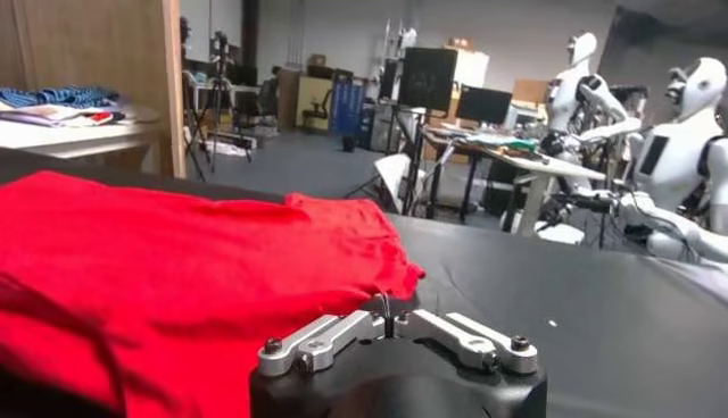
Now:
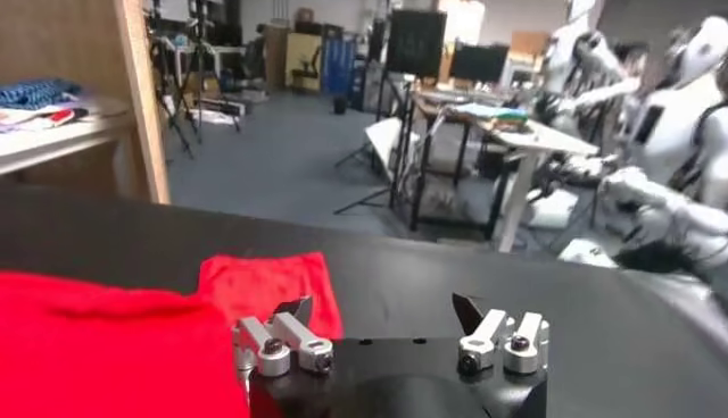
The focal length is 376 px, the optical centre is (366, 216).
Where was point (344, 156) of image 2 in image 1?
[352, 189]
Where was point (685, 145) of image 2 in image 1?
[690, 174]
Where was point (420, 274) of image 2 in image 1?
[452, 243]
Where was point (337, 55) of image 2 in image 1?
[346, 97]
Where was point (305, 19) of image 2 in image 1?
[317, 64]
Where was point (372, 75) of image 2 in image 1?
[381, 115]
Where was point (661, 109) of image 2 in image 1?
[665, 139]
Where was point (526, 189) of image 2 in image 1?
[535, 215]
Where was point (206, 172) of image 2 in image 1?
hidden
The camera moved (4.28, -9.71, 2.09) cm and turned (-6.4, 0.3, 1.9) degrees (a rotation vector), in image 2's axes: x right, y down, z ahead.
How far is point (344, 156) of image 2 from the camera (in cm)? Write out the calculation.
Match in image 1: (352, 189)
Lens distortion: small
Corrected for the turn = (352, 189) rotated by (6.4, -0.3, -1.9) degrees = (348, 147)
Shift in y = 147 - 156 = -9 px, too small to triangulate
Depth ≈ 375.4 cm
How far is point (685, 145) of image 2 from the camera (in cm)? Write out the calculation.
Match in image 1: (690, 174)
Lens distortion: small
Corrected for the turn = (690, 174) rotated by (6.4, -0.3, -1.9) degrees = (691, 120)
Shift in y = 120 - 145 = -25 px
Pixels from centre = 120 - 216 = -96 px
Depth = (focal length * move down - pixels from centre * move ahead) / shift = (376 * (-9.71) - (-96) * 2.09) / (-25) = (-3650.96 - (-200.64)) / (-25) = -3450.32 / (-25) = 138.0 cm
